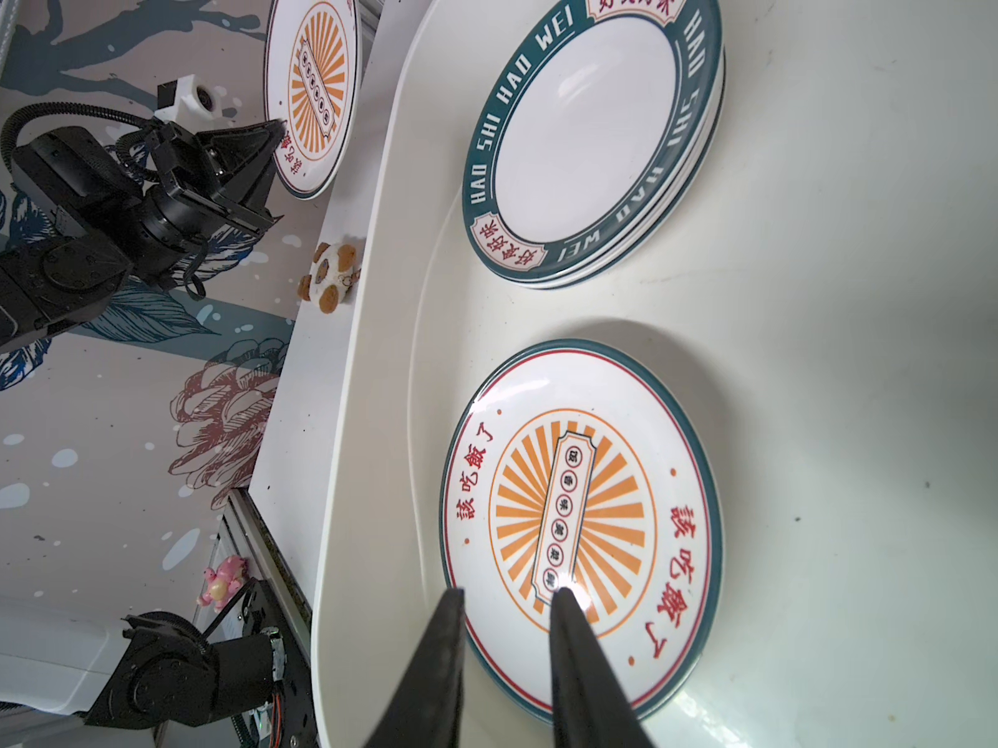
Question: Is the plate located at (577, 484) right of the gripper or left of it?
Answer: Right.

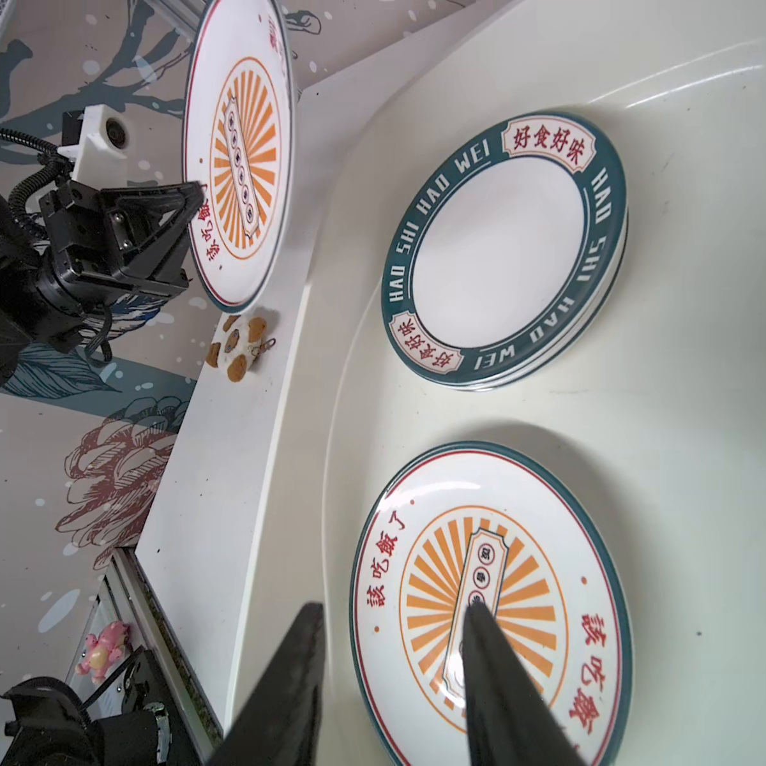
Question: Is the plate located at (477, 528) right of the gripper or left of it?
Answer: Right.

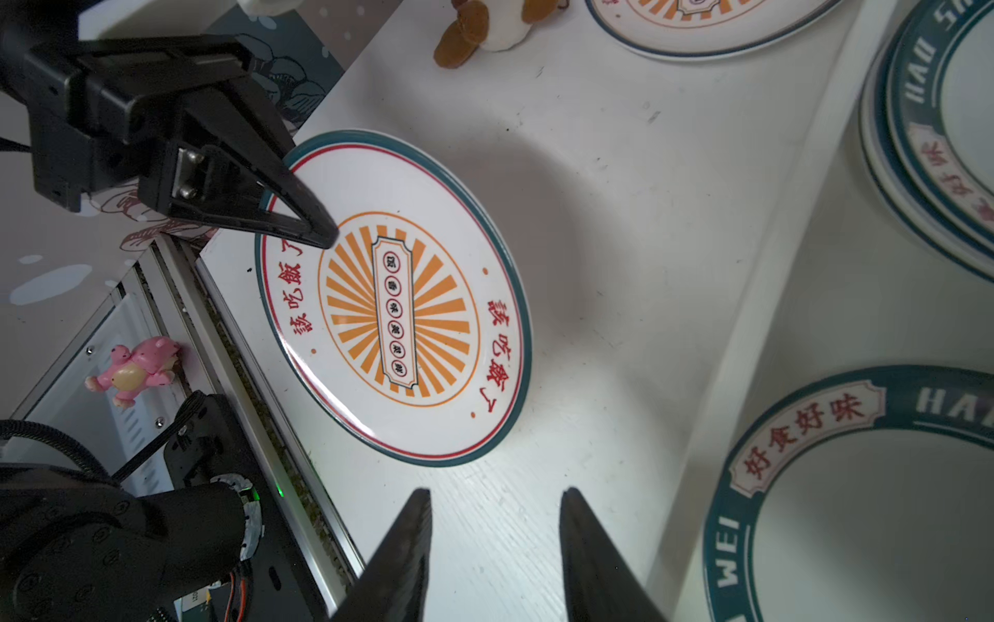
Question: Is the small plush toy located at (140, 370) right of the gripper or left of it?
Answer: Left.

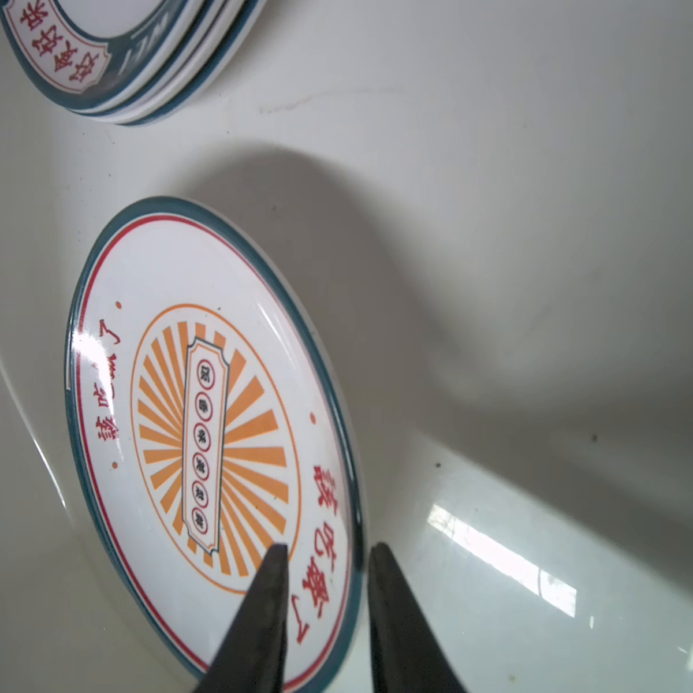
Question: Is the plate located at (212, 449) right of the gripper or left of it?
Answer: Left.

